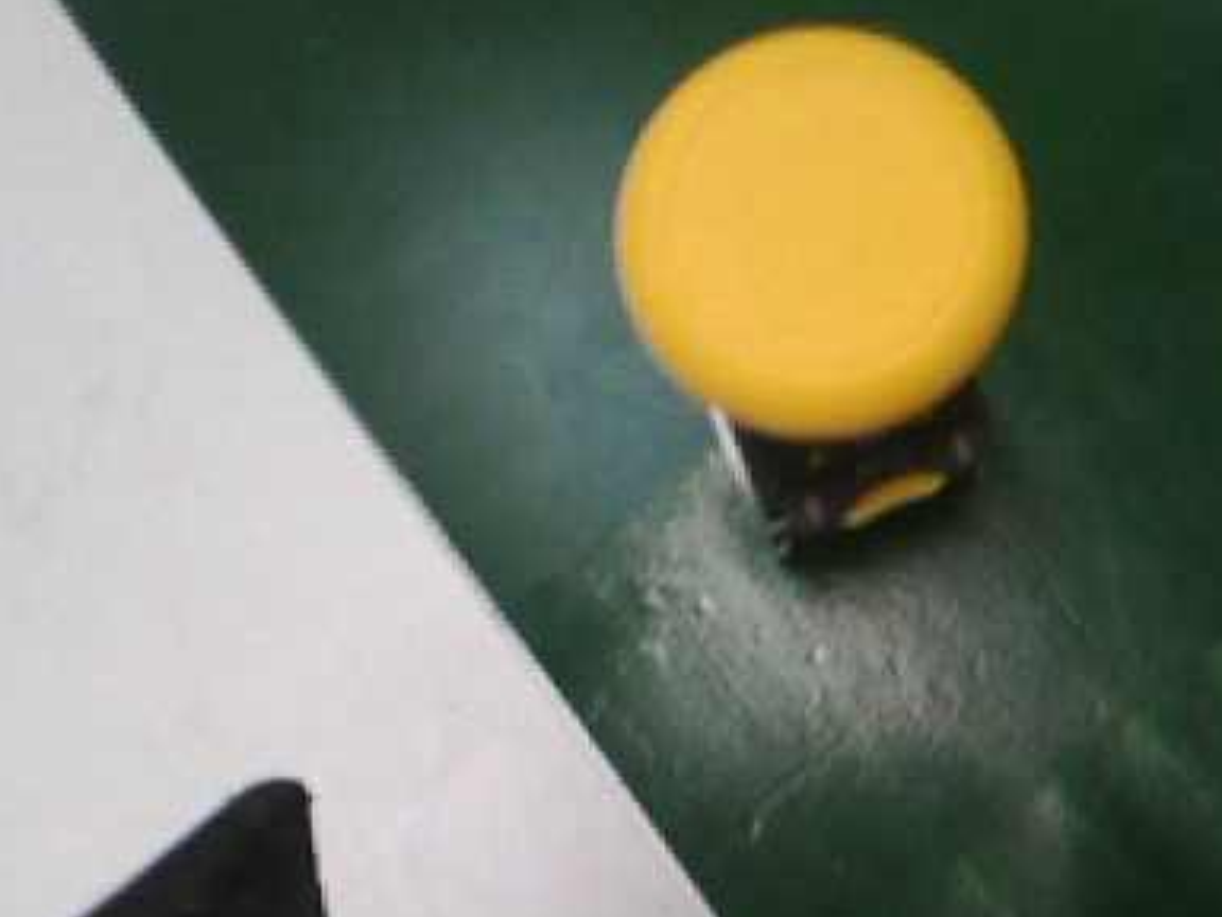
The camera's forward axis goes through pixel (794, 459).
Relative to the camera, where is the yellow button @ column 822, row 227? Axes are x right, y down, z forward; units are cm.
(0.2, -2.0, 13.4)
